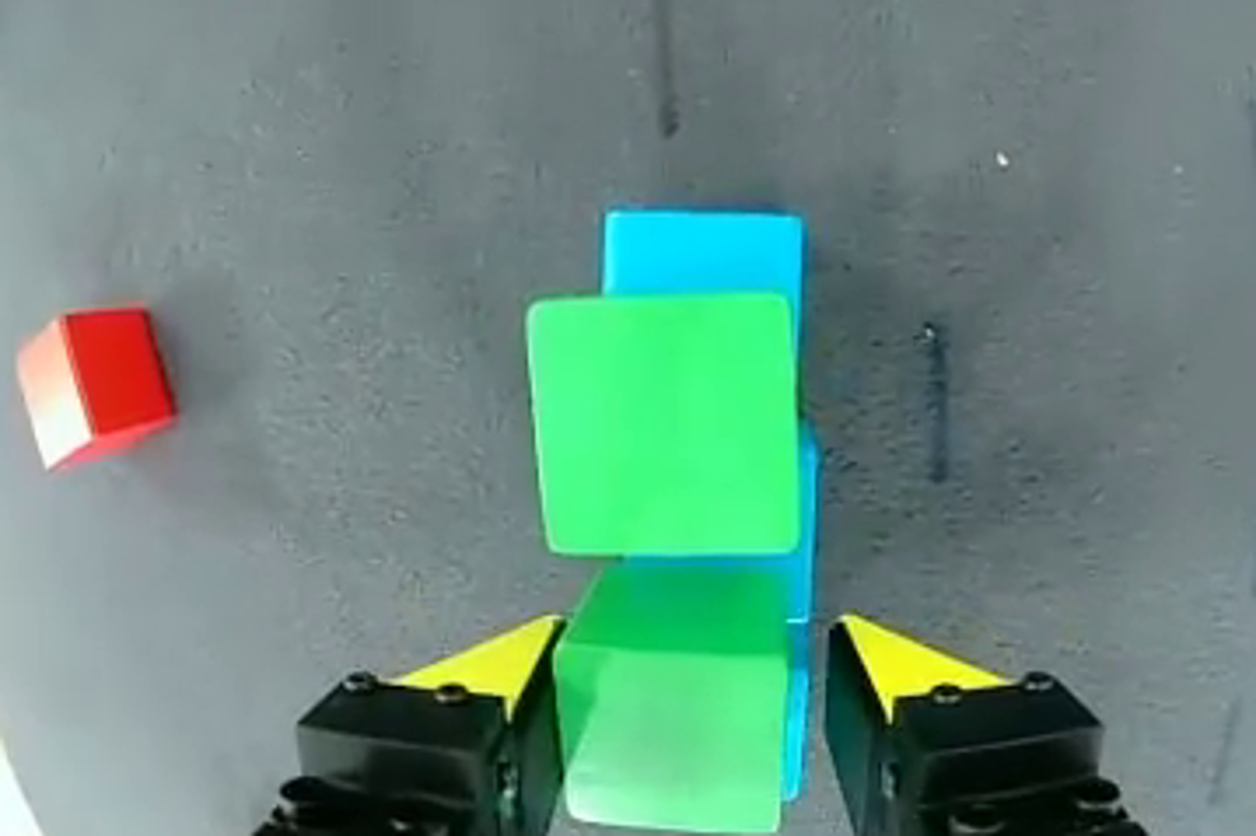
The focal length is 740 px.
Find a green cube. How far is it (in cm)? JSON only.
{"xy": [659, 393], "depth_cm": 8.0}
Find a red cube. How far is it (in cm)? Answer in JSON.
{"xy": [92, 383], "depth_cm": 12.2}
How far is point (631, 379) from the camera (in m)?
0.080
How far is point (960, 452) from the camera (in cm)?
13.7
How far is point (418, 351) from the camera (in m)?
0.142
